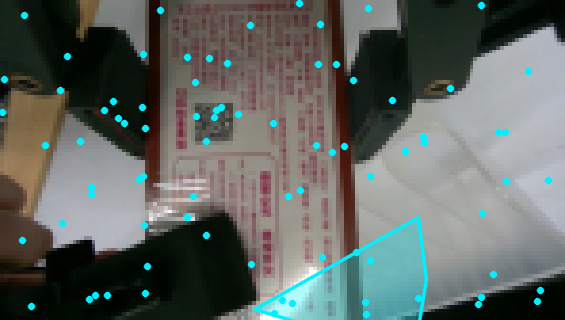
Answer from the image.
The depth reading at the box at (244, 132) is 7.3 cm.
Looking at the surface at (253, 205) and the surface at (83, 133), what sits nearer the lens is the surface at (253, 205).
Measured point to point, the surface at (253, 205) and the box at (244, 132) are 1.9 cm apart.
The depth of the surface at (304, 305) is 7.2 cm.
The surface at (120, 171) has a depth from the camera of 24.8 cm.
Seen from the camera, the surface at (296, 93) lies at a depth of 7.5 cm.
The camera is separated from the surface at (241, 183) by 7.2 cm.
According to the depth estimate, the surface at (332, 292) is 7.3 cm from the camera.
